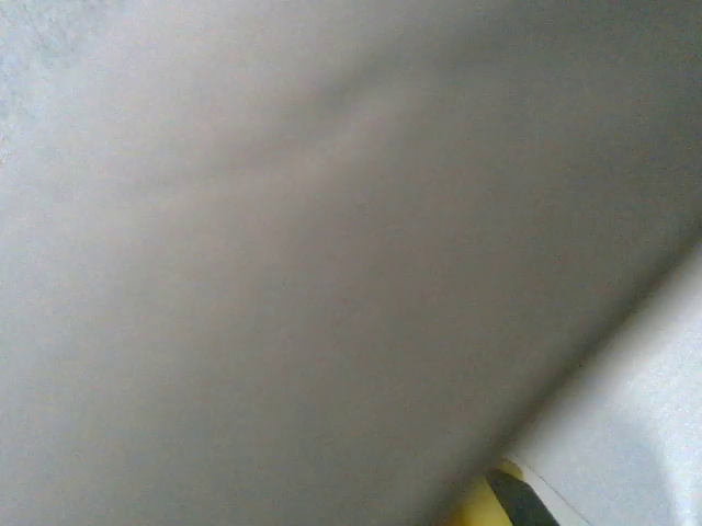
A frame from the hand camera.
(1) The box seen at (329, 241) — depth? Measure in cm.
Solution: 15.3
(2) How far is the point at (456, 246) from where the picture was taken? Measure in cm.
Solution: 14.8
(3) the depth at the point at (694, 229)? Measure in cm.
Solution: 13.9
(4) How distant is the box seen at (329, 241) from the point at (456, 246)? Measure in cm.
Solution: 4.4
